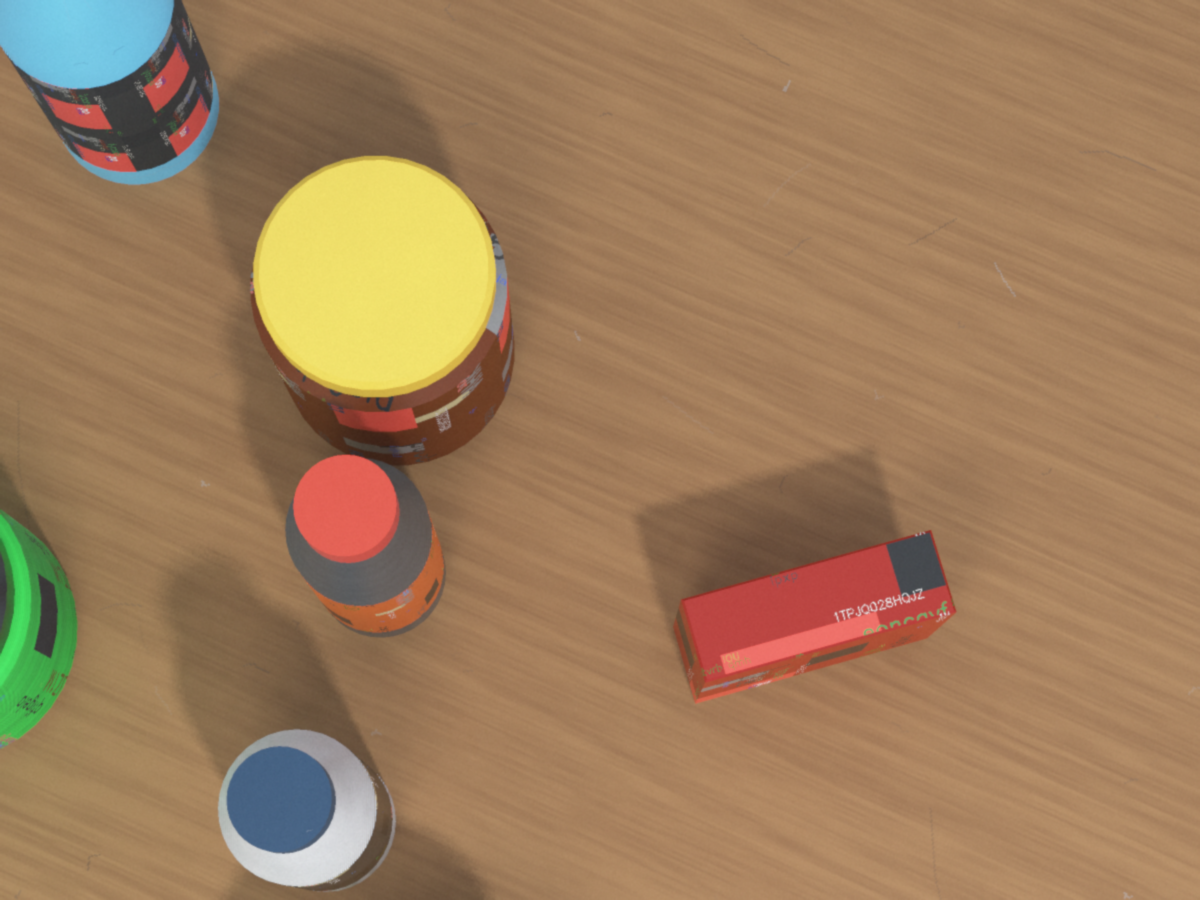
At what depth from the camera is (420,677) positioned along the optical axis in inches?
34.03

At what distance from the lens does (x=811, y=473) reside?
879 millimetres

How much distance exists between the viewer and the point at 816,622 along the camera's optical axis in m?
0.797

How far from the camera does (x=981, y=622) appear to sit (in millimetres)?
870

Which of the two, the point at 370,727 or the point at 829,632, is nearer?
the point at 829,632

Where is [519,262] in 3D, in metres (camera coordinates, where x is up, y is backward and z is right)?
(0.066, -0.893, -0.028)

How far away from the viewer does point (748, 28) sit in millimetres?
910

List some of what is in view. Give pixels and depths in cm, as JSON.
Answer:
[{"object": "box", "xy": [812, 616], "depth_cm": 79.7}]

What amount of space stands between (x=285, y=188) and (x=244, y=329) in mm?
53

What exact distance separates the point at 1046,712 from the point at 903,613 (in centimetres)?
9.5

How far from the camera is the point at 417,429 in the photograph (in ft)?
2.683

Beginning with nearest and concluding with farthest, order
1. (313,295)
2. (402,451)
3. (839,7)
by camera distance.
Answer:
1. (313,295)
2. (402,451)
3. (839,7)

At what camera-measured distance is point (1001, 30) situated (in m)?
0.911

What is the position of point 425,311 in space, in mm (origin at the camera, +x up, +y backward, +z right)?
(42, -771, -53)

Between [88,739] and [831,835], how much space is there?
0.255 meters

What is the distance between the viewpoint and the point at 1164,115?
0.905 meters

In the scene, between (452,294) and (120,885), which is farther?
(120,885)

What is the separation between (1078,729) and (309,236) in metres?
0.312
